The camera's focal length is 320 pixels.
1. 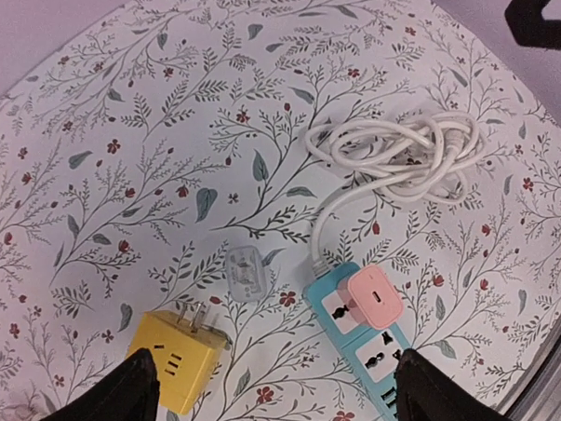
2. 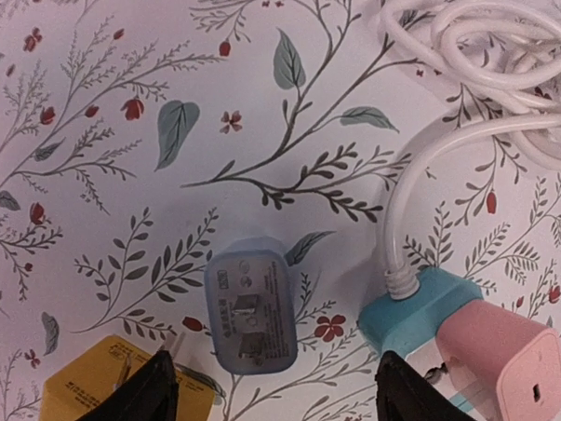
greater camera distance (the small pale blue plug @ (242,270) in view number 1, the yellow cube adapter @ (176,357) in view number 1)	the small pale blue plug
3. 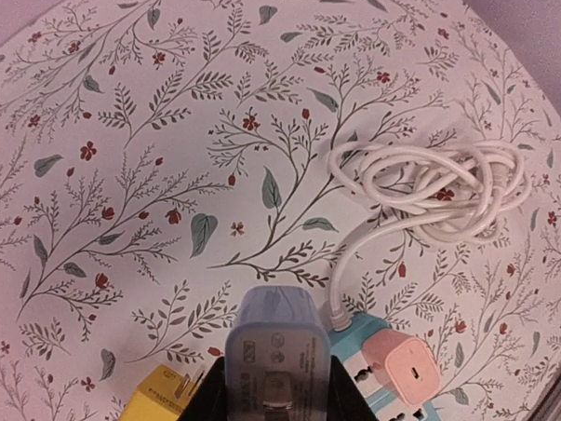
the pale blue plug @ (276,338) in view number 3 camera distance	7.6 cm
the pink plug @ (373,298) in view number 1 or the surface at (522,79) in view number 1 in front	the pink plug @ (373,298) in view number 1
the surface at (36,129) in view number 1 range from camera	31.0 cm
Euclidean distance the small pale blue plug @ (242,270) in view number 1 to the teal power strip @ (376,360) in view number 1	12.8 cm
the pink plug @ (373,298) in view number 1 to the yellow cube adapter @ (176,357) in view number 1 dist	14.0 cm
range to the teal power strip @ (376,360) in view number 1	22.4 cm
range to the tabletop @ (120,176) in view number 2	13.6 cm
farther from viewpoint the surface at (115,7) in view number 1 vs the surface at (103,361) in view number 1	the surface at (115,7) in view number 1
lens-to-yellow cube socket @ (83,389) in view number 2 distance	8.7 cm
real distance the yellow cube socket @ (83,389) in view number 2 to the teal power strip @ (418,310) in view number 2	12.7 cm
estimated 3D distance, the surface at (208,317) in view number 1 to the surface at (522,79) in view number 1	51.4 cm
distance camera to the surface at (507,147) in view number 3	21.9 cm
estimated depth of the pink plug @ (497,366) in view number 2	6.8 cm
